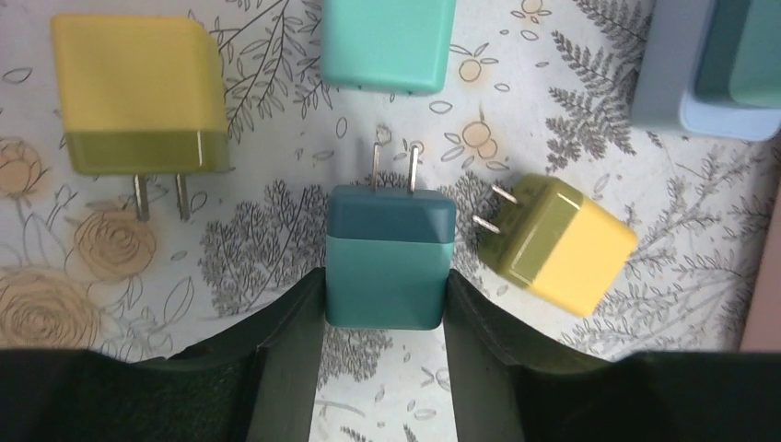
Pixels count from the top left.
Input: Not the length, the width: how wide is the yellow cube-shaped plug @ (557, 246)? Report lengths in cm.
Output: About 5 centimeters.
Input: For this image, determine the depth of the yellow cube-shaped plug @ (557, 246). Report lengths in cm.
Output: About 14 centimeters.
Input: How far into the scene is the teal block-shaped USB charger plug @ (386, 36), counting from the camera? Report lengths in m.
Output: About 0.12 meters.
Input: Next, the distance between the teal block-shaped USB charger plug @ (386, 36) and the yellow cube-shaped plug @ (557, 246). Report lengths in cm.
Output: About 9 centimeters.
